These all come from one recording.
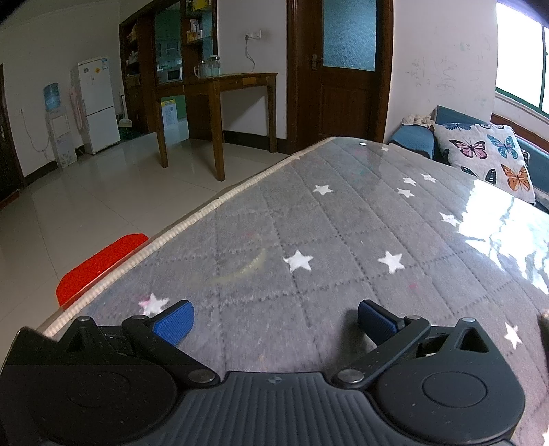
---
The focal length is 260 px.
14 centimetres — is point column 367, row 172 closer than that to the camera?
No

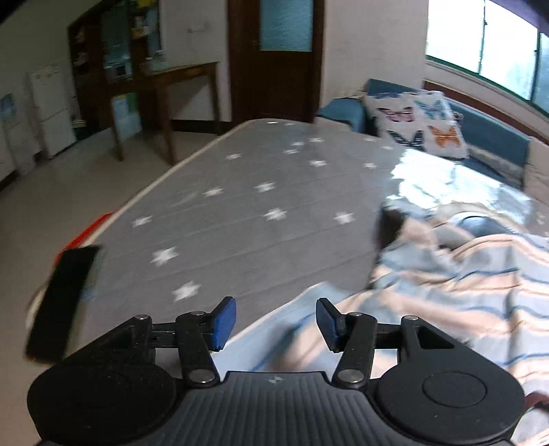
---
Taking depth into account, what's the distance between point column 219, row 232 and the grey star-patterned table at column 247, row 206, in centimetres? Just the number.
6.0

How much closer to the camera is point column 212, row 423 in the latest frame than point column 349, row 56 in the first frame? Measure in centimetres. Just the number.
160.1

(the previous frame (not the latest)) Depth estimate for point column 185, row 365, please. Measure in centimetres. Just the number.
6.6

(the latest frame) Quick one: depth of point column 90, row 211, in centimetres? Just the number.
154.0

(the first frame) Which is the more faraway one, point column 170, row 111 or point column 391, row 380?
point column 170, row 111

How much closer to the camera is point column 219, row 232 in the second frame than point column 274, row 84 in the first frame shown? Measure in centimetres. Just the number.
165.0

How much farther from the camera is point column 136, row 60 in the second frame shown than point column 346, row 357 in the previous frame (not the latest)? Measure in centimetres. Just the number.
198.3

